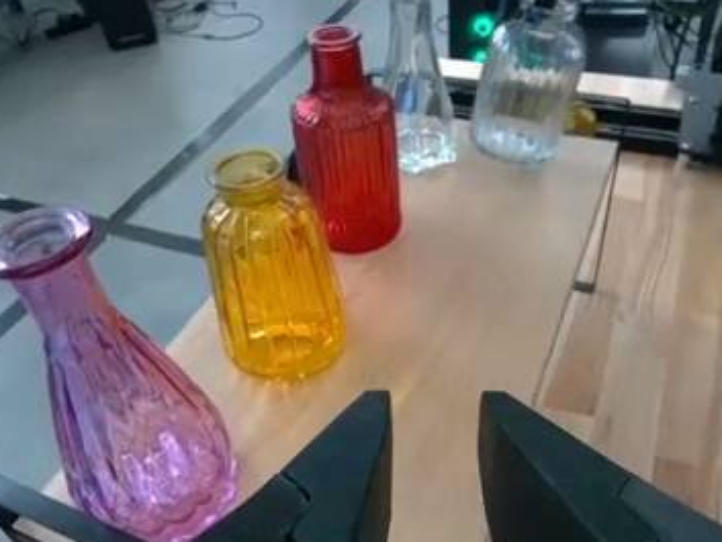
1. What is the lateral distance, with direction, from the gripper tips to the pink vase at (148, 463)?
a. left: 3.9 inches b. right: 3.9 inches
a
2. How should I move, left or right, to get my gripper in line with the red vase at (344, 115)?
a. right b. left
b
3. How far are the gripper fingertips from the amber-yellow vase at (262, 232)?
a. 4.2 inches b. 7.9 inches
b
4. Would the pink vase at (148, 463) remain out ahead of the end effector after it moves 10 inches forward?
a. Yes b. No
b
5. How far must you still advance to be level with the red vase at (344, 115)?
a. 5.9 inches b. 10.8 inches c. 3.2 inches
b
